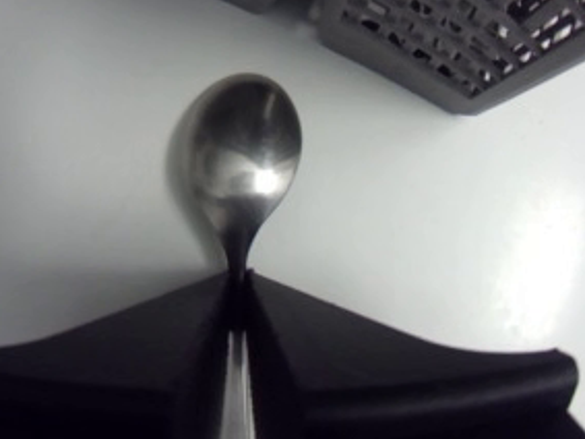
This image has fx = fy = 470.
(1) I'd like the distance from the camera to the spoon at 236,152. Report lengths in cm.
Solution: About 10.9 centimeters.
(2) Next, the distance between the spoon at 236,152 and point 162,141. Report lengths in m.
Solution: About 0.022 meters.
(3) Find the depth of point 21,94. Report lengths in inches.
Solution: About 4.4 inches.
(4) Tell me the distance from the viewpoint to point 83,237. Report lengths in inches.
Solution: About 4.5 inches.
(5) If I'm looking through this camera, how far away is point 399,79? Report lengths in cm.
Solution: About 11.6 centimeters.
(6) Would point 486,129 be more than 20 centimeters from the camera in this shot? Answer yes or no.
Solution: No.
